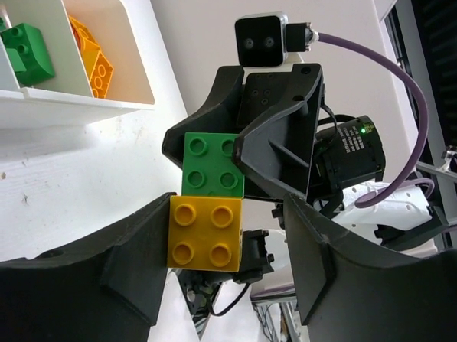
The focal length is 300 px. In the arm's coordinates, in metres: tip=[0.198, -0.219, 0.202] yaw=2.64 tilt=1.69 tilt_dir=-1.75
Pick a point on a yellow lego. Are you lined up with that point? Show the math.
Yellow lego: at (204, 226)
Spot straight below the gripper: (234, 199)
Gap right in the picture ≈ -0.006 m
Gap up in the picture ≈ -0.022 m
Picture right, in the arm's axes = (cos(yaw), sin(yaw)) = (cos(2.64), sin(2.64)) = (-0.877, 0.481)
Picture up, in the arm's axes = (-sin(yaw), cos(yaw)) = (-0.481, -0.877)
Move = gap right * picture right + gap up * picture up = -0.006 * (-0.877, 0.481) + (-0.022) * (-0.481, -0.877) = (0.016, 0.016) m
Target = tip + move = (0.198, -0.219) + (0.016, 0.016) = (0.214, -0.203) m
Length of the move = sqrt(0.016^2 + 0.016^2) = 0.023 m
Lined up (within 0.02 m)? 0.023 >= 0.02, so no
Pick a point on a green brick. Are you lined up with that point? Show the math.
Green brick: at (210, 174)
Spot straight below the gripper: (234, 199)
Gap right in the picture ≈ -0.015 m
Gap up in the picture ≈ 0.007 m
Picture right, in the arm's axes = (cos(yaw), sin(yaw)) = (cos(2.64), sin(2.64)) = (-0.877, 0.481)
Picture up, in the arm's axes = (-sin(yaw), cos(yaw)) = (-0.481, -0.877)
Move = gap right * picture right + gap up * picture up = -0.015 * (-0.877, 0.481) + 0.007 * (-0.481, -0.877) = (0.010, -0.013) m
Target = tip + move = (0.198, -0.219) + (0.010, -0.013) = (0.208, -0.232) m
Length of the move = sqrt(0.010^2 + (-0.013)^2) = 0.016 m
Lined up (within 0.02 m)? 0.016 < 0.02, so yes
